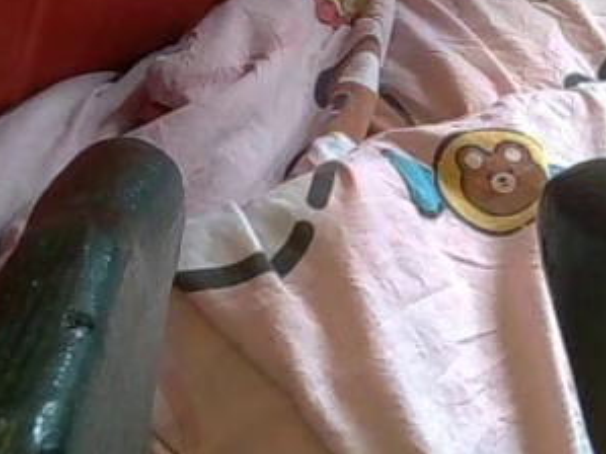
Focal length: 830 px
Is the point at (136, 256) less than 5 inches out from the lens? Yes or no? Yes
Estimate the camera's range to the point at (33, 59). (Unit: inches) 17.6 inches
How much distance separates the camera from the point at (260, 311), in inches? 13.9 inches
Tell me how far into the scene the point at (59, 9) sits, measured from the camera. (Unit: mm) 424 millimeters
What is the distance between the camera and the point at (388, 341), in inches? 14.1 inches
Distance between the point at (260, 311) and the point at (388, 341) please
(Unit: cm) 5.7 centimeters
